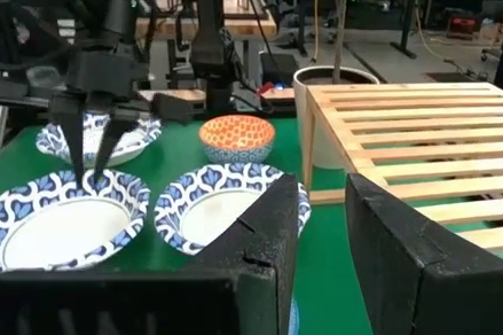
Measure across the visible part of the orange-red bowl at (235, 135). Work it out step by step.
Real size ~ 10.3 cm
Edge pixels: (201, 140), (273, 138)
Apparent size = sqrt((273 - 201)**2 + (140 - 138)**2) = 72 px
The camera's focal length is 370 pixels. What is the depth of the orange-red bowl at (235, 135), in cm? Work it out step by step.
Depth = focal length * real size / apparent size = 370 * 10.3 / 72 = 52.9 cm
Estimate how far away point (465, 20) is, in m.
3.884
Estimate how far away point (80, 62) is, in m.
0.326
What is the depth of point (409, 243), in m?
0.065
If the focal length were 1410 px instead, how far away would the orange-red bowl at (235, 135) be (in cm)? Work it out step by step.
Depth = focal length * real size / apparent size = 1410 * 10.3 / 72 = 201.7 cm
